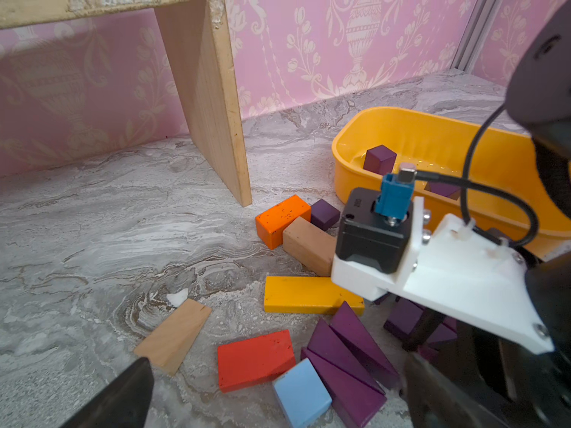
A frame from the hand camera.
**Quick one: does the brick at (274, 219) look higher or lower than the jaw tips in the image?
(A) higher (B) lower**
A

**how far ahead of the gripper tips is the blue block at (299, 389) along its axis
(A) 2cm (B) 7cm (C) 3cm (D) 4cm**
D

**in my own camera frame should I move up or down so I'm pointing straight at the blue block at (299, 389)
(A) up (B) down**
B

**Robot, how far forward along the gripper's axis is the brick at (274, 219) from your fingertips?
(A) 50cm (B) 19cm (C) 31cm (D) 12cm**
B

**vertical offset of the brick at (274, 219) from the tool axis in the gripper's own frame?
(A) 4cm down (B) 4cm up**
A

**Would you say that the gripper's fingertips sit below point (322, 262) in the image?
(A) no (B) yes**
B

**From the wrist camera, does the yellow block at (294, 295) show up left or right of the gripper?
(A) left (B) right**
B

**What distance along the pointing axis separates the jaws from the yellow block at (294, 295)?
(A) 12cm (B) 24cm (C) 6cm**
A

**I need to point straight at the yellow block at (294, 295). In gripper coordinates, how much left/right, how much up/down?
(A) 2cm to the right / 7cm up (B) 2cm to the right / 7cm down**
B

